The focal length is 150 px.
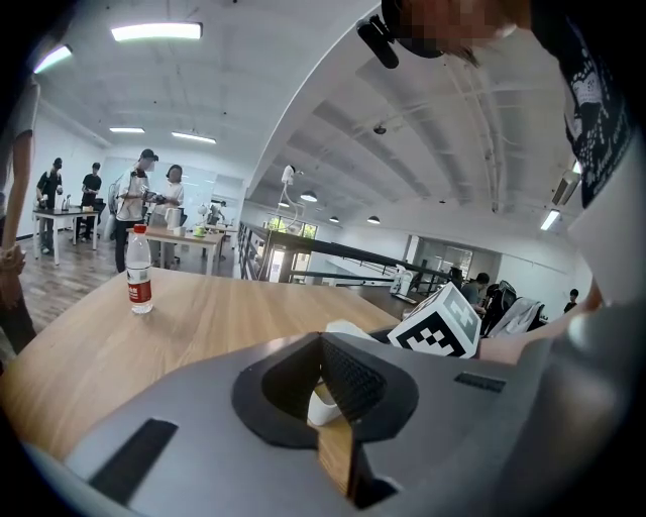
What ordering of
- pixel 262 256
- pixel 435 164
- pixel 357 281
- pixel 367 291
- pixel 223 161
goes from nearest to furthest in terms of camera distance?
pixel 262 256
pixel 367 291
pixel 357 281
pixel 435 164
pixel 223 161

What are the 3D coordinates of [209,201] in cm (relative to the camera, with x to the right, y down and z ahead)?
(-326.7, -168.5, 371.3)

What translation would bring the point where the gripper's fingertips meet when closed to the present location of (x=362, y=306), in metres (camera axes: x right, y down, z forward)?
(0.208, 0.195, 0.648)

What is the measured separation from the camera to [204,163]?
3351 millimetres

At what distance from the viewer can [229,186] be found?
4067 millimetres

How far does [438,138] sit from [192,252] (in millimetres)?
6063

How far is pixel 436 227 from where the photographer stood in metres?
4.613

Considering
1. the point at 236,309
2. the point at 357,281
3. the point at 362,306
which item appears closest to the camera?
the point at 236,309

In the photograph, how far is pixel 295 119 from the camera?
1.205m

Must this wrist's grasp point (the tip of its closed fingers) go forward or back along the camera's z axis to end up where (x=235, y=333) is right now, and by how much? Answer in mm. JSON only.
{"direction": "forward", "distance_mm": 228}

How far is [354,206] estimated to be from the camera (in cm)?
626.7

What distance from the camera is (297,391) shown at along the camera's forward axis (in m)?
0.072

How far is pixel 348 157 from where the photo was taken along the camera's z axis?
3.799 meters

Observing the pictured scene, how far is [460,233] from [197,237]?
6.600 m

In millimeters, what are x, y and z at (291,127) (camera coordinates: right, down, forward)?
(-328, -1434, 1342)

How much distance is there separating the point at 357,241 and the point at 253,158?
485.0cm

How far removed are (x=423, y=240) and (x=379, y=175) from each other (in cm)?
326.5

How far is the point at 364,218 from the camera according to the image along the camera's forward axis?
6199mm

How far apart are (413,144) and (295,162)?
11.373 feet

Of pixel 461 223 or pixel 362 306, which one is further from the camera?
pixel 461 223

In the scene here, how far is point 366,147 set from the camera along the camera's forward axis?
10.216ft

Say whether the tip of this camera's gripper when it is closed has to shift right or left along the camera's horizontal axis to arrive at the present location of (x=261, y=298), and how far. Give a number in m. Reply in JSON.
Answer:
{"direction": "left", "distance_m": 0.243}

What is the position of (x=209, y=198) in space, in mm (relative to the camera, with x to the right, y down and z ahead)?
(-3268, -1774, 3697)

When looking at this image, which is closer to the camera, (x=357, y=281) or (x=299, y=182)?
(x=357, y=281)

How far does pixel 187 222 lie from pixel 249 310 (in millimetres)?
4763

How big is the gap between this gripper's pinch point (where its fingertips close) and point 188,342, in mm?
356

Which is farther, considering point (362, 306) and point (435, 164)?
point (435, 164)
